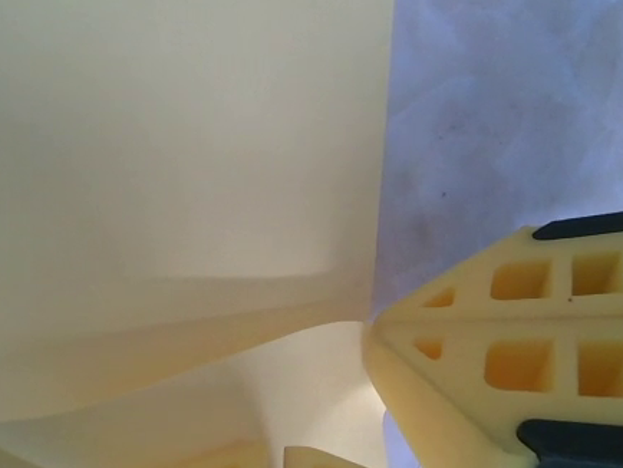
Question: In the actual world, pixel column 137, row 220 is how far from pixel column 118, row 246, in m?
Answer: 0.005

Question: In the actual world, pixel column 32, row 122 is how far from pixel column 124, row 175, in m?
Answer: 0.015

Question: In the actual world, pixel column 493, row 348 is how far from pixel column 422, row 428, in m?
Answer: 0.018

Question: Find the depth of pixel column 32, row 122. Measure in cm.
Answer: 7.7

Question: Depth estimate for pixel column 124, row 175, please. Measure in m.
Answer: 0.087

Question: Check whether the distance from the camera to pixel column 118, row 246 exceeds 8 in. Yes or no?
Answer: No

